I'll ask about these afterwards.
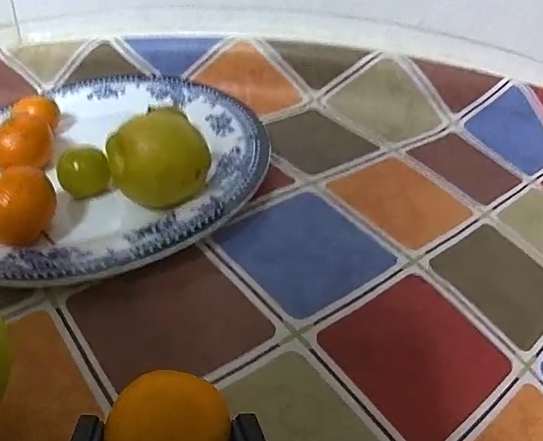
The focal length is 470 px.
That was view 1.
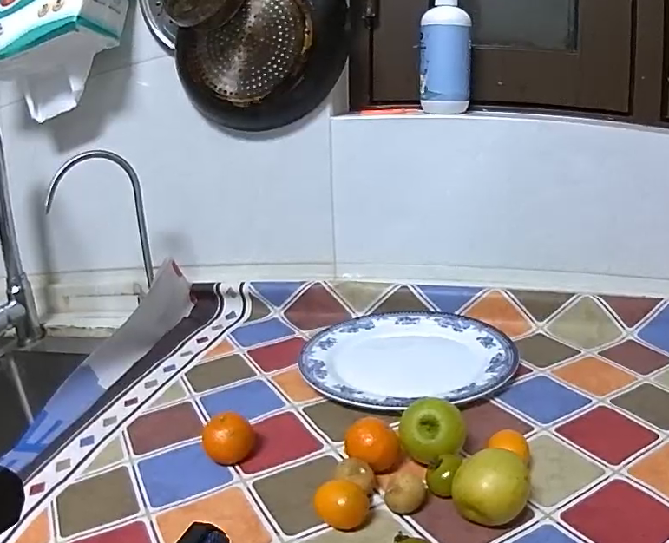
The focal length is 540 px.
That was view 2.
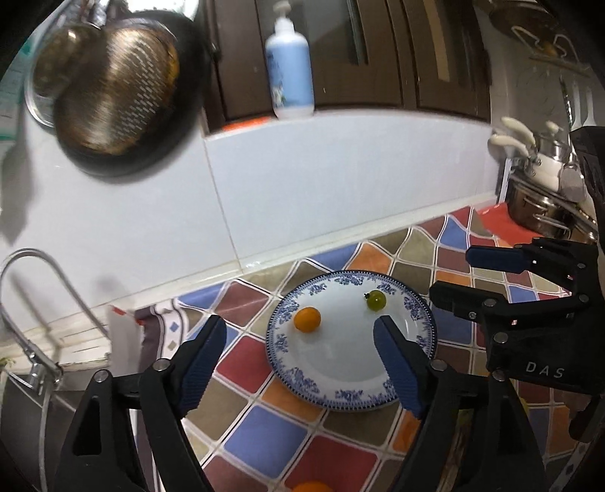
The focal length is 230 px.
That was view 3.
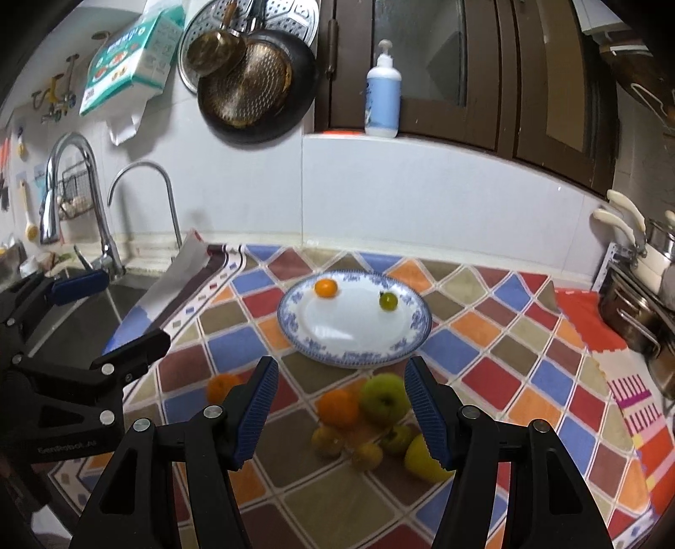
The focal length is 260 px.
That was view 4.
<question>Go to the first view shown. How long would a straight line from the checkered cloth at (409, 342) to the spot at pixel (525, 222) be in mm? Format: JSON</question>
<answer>{"result_mm": 139}</answer>
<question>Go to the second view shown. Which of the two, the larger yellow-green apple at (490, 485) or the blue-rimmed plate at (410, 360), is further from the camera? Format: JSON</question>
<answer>{"result": "blue-rimmed plate"}</answer>
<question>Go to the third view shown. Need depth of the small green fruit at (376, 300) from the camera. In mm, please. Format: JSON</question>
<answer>{"result_mm": 300}</answer>
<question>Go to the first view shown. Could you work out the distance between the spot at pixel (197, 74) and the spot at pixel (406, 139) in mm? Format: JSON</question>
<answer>{"result_mm": 162}</answer>
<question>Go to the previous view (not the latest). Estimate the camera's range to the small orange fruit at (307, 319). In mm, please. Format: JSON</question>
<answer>{"result_mm": 290}</answer>
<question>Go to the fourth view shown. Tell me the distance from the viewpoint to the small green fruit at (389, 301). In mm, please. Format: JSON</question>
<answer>{"result_mm": 382}</answer>
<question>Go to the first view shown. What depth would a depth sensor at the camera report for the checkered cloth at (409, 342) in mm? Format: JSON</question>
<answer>{"result_mm": 190}</answer>
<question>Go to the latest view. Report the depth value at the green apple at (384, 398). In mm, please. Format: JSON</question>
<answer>{"result_mm": 217}</answer>
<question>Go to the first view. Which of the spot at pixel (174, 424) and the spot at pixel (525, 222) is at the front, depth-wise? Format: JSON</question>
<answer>{"result": "spot at pixel (174, 424)"}</answer>
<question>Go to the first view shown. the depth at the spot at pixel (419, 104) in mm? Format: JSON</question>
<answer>{"result_mm": 342}</answer>
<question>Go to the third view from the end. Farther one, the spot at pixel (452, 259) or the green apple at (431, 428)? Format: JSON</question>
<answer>{"result": "spot at pixel (452, 259)"}</answer>
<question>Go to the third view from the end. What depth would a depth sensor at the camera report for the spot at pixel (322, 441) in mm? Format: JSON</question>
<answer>{"result_mm": 418}</answer>
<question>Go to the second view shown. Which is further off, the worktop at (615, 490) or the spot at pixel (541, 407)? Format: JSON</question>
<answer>{"result": "spot at pixel (541, 407)"}</answer>
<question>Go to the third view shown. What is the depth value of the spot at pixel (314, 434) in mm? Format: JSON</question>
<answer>{"result_mm": 186}</answer>
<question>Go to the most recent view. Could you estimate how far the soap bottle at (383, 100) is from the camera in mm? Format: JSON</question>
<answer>{"result_mm": 343}</answer>
